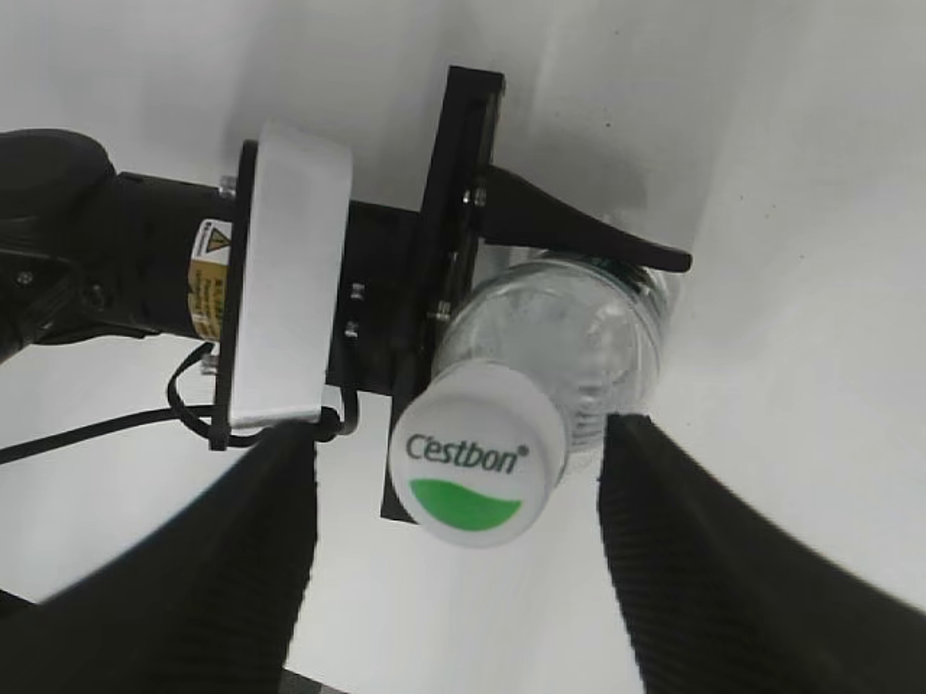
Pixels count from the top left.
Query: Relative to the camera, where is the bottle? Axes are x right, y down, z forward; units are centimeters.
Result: (2.0, 0.7, 16.6)
